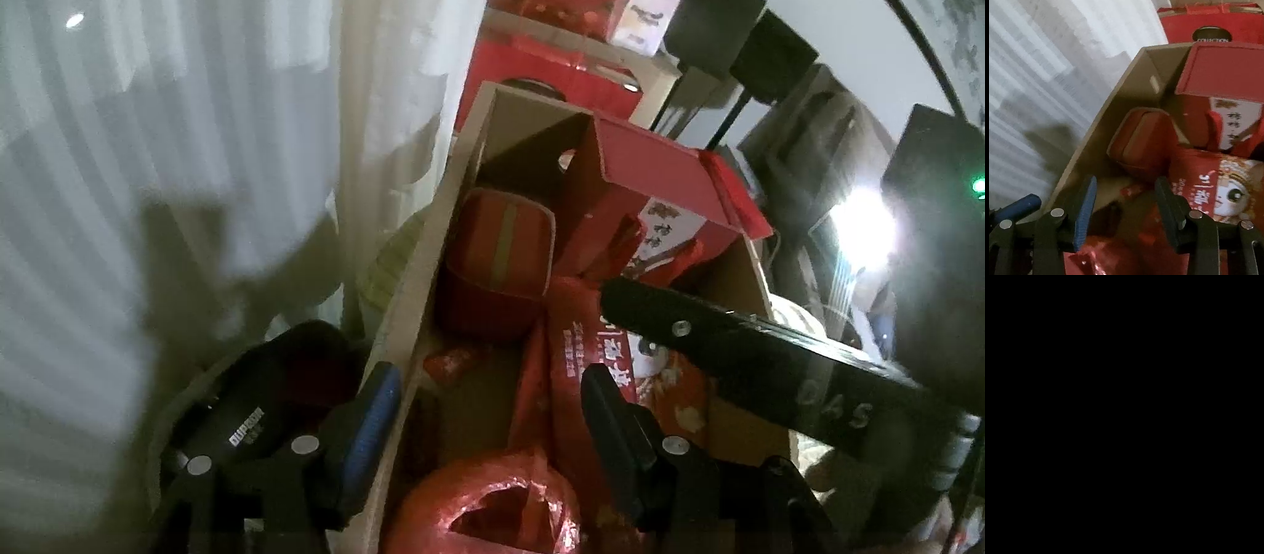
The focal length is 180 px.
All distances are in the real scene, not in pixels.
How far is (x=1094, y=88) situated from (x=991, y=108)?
0.21 m

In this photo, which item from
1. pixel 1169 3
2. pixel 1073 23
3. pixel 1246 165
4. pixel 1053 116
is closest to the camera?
pixel 1246 165

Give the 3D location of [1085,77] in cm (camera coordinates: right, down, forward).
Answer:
(-7.8, -11.4, 32.1)

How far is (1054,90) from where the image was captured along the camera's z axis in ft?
0.99

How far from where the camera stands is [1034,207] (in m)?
0.16

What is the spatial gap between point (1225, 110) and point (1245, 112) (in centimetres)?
2.0

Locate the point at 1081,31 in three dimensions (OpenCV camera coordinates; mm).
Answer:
(-67, -160, 229)

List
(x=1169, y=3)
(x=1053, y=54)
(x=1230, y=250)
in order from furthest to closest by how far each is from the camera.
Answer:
(x=1169, y=3) → (x=1053, y=54) → (x=1230, y=250)

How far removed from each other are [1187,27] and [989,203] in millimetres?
688

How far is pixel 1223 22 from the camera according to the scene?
1.122 feet

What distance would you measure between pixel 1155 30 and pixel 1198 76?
0.26m

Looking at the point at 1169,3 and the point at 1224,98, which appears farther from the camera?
the point at 1169,3

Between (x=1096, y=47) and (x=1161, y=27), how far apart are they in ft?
0.69

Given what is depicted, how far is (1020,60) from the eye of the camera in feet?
0.77

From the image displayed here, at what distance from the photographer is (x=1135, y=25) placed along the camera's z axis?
11.83 inches

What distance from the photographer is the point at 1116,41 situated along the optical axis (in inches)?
10.35

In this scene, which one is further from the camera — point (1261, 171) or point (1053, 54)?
point (1053, 54)

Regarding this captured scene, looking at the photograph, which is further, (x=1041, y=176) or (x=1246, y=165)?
(x=1041, y=176)

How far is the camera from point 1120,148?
0.22m

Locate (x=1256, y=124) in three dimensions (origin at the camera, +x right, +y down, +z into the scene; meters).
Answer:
(0.127, -0.011, 0.140)

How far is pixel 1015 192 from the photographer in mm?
377

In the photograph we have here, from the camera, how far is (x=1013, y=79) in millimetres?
259

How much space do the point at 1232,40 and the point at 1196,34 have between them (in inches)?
4.18
